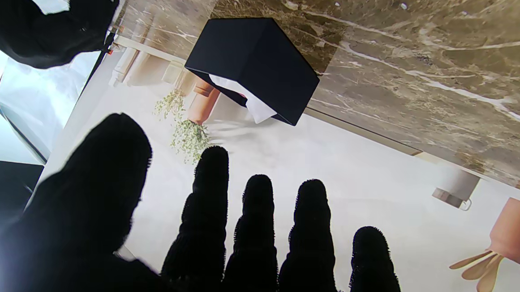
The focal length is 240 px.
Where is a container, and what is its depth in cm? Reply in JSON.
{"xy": [255, 63], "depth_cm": 26.2}
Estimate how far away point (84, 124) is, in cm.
102.5
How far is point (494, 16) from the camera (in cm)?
13.2
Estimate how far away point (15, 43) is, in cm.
17.7
